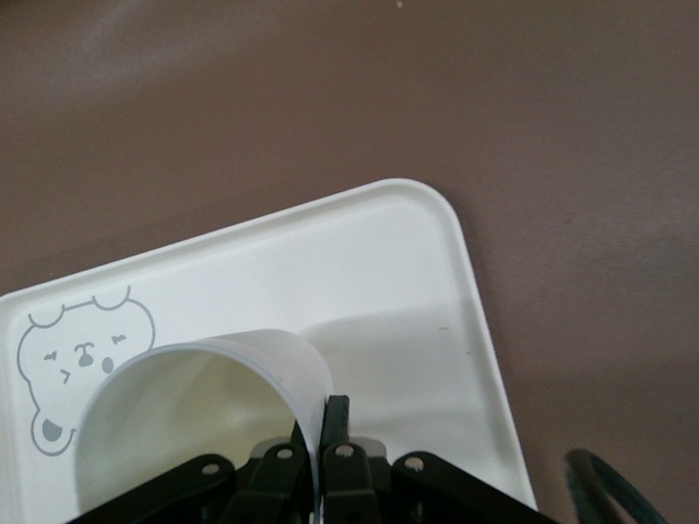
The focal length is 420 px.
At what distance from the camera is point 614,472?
0.190 m

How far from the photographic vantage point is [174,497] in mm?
98

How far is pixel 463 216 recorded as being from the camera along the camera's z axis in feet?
0.713

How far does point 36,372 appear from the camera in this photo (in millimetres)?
267

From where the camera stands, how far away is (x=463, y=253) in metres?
0.204

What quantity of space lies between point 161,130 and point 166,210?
0.171ft

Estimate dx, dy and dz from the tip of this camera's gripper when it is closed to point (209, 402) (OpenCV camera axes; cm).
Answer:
(-5.0, -0.1, 1.4)

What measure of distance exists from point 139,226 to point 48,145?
0.317 ft

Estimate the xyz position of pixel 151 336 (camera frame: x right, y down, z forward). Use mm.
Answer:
(-119, 43, 250)

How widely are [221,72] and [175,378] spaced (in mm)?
190

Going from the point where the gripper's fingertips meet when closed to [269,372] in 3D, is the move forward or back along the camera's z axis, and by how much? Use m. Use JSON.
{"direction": "back", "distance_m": 0.040}

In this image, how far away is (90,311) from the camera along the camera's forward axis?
0.261 meters

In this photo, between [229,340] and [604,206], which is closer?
[229,340]

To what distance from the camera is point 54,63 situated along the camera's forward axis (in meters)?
0.291

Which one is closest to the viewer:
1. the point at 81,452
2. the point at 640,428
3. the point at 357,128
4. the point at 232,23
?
the point at 81,452

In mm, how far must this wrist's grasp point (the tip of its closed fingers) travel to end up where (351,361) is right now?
58

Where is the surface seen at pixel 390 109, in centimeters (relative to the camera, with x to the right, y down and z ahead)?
(2.1, -8.5, 23.2)

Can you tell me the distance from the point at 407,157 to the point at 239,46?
12.9cm

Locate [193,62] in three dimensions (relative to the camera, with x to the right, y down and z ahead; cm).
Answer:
(-10.0, -12.7, 26.4)

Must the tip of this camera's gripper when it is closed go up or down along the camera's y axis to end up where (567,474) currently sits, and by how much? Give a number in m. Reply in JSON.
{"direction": "down", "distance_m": 0.038}

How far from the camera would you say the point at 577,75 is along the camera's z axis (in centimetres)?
21.1

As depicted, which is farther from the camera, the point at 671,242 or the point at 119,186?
the point at 119,186

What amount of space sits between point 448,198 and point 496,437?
0.395 feet

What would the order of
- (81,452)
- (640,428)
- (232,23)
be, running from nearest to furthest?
1. (81,452)
2. (640,428)
3. (232,23)

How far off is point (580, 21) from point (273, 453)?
0.802ft

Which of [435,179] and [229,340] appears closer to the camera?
[229,340]

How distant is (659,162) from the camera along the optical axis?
0.199 metres
